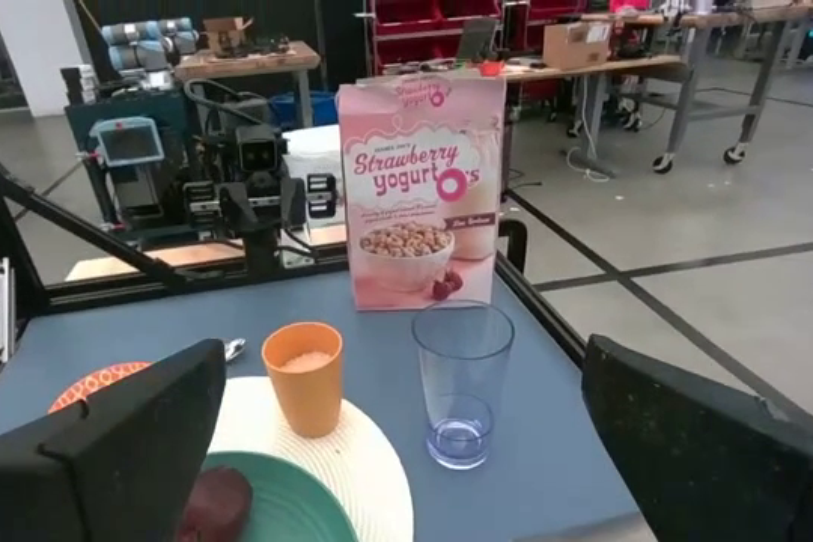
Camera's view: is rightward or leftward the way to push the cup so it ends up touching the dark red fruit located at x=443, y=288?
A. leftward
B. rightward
B
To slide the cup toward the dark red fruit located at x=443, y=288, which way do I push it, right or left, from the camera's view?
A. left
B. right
B
